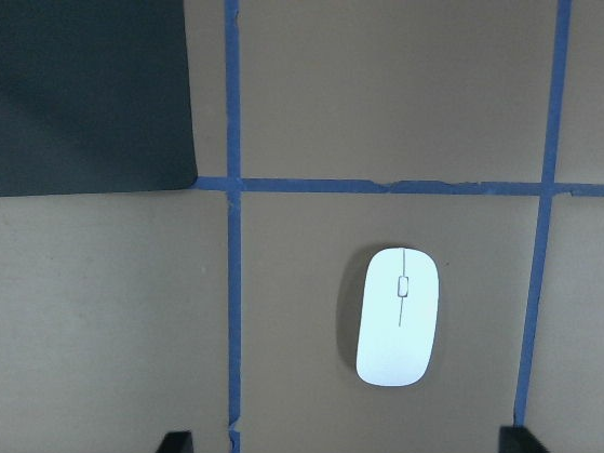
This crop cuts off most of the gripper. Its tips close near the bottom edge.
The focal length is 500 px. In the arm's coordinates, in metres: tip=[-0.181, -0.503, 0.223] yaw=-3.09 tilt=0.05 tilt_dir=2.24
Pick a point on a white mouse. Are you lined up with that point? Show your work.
White mouse: at (401, 289)
Where the gripper would land: (311, 285)
Gap right in the image ≈ 0.066 m
Gap up in the image ≈ 0.000 m
Image right, in the arm's axes = (cos(yaw), sin(yaw)) = (cos(-3.09), sin(-3.09)) = (-0.999, -0.052)
Image up, in the arm's axes = (-sin(yaw), cos(yaw)) = (0.052, -0.999)
Move = gap right · image right + gap up · image up = 0.066 · (-0.999, -0.052) + 0.000 · (0.052, -0.999) = (-0.066, -0.003) m
New position = tip + move = (-0.181, -0.503) + (-0.066, -0.003) = (-0.247, -0.506) m
Distance to move = √((-0.066)² + (-0.003)²) = 0.066 m
Lined up (within 0.02 m)? 0.066 ≥ 0.02, so no
